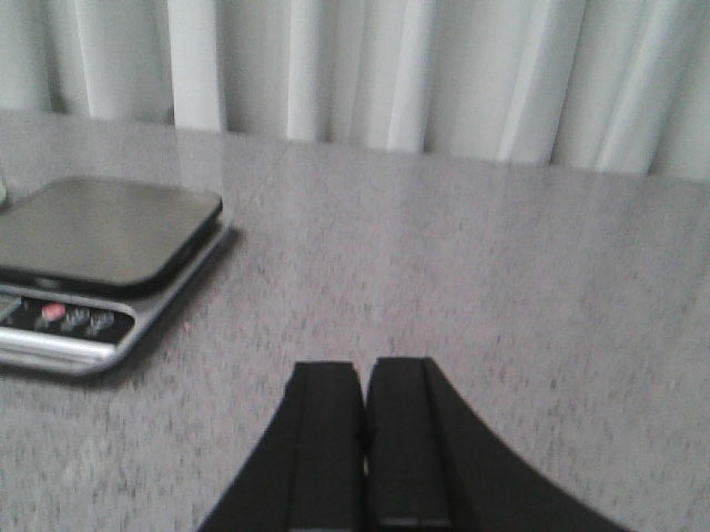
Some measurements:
**How far into the scene is the spot at (183, 303), counting from the camera?**
It's roughly 367 millimetres from the lens.

**how far the spot at (229, 317) from the spot at (568, 132)**
Somewhere around 522 millimetres.

**Estimate how far from the lens the spot at (145, 268) is.**
Its depth is about 335 millimetres.

**How far back from the lens is the spot at (229, 317)?**
About 357 millimetres.

**Does the spot at (521, 300) or the spot at (608, 55) sit farther from the camera?**
That would be the spot at (608, 55).

